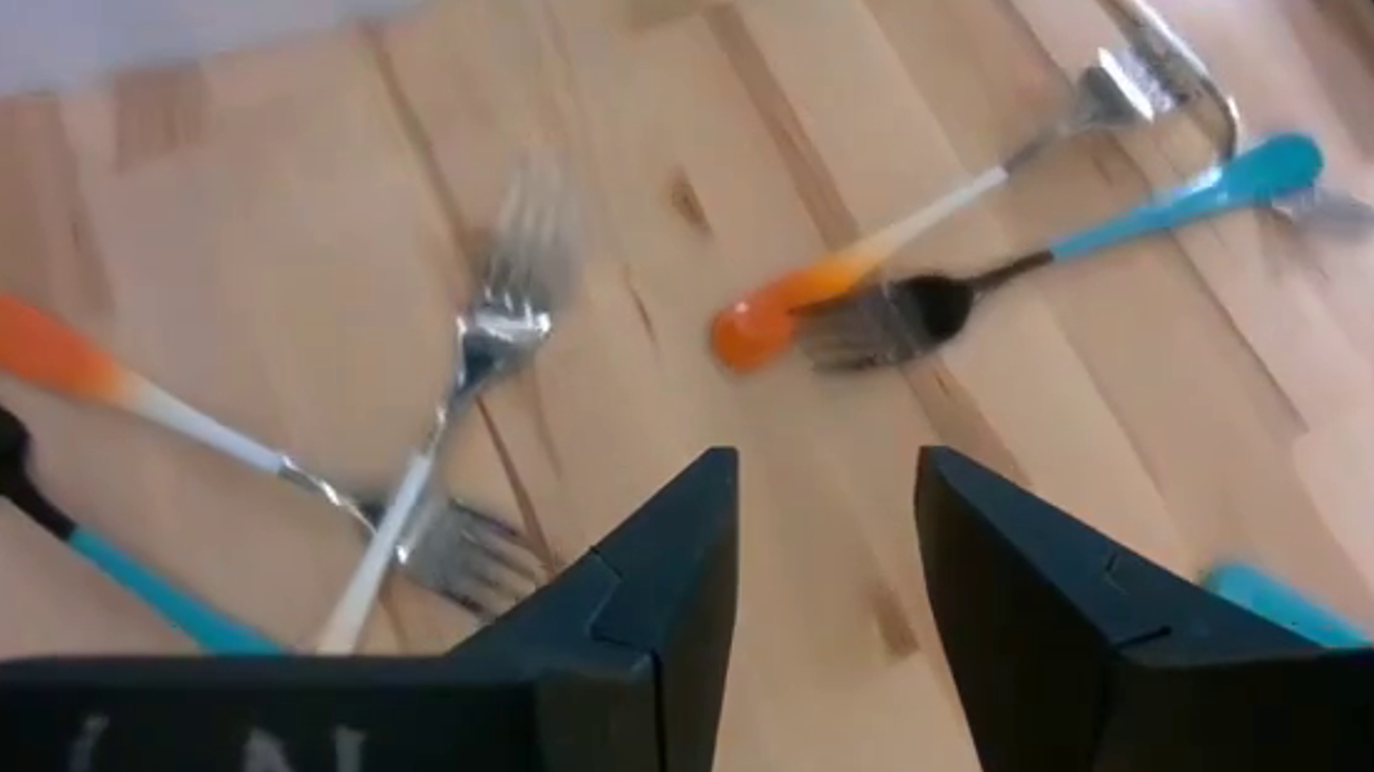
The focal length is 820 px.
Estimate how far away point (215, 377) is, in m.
0.240
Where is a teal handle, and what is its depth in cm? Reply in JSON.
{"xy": [1275, 170], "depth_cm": 27.7}
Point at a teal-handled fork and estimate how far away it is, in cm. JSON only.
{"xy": [869, 329], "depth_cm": 25.5}
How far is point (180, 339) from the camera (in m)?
0.242
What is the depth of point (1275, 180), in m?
0.276
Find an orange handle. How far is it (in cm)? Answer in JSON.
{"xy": [31, 347], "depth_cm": 23.7}
